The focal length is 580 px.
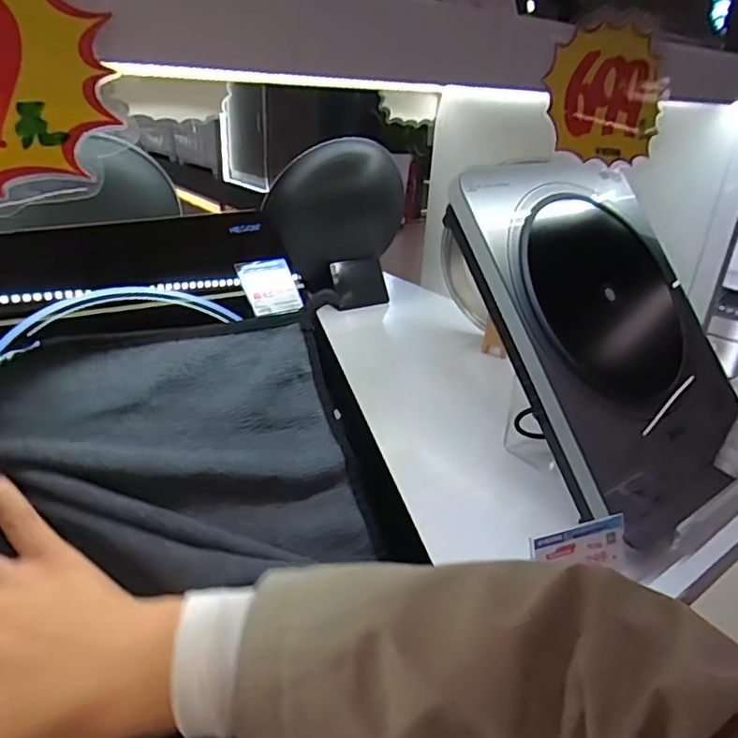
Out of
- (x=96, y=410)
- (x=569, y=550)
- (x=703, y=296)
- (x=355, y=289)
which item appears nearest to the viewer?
(x=96, y=410)

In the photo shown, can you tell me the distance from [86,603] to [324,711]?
0.416 feet

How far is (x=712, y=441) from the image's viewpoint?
0.63 metres

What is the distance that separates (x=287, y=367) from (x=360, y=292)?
857 mm

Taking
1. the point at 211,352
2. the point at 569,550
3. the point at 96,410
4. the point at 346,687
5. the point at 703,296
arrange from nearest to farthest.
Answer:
the point at 346,687 → the point at 96,410 → the point at 211,352 → the point at 569,550 → the point at 703,296

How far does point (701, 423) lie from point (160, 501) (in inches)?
22.32

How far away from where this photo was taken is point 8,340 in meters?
0.34

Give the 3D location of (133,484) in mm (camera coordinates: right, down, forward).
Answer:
(-136, 67, 332)

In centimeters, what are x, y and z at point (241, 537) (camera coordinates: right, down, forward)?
(-7.9, 10.3, 35.4)

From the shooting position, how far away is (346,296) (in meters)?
1.30

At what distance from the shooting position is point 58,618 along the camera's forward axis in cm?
27.3

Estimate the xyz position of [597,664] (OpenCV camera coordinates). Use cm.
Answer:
(9.8, 12.6, 24.6)

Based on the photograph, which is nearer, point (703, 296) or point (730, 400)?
point (730, 400)

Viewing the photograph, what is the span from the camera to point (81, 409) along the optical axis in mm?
343

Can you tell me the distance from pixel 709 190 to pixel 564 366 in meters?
0.45

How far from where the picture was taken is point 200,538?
1.109 feet

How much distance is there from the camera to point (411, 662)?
0.25 meters

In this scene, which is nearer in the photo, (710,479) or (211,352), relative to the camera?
(211,352)

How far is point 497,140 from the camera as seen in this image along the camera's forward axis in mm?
989

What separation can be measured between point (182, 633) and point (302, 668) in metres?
0.06

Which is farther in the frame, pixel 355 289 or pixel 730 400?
pixel 355 289

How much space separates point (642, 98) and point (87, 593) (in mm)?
591

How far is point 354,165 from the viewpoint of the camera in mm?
1061
